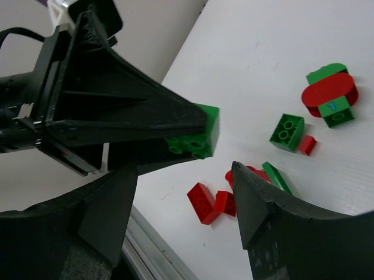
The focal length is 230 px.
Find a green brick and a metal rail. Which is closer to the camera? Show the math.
Green brick: at (286, 131), depth ~ 32.3 cm
Metal rail: at (146, 242), depth ~ 45.2 cm
Comparison: 32.3 < 45.2
Answer: green brick
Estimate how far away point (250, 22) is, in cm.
52.6
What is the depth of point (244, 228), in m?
0.11
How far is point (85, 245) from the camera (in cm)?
7.9
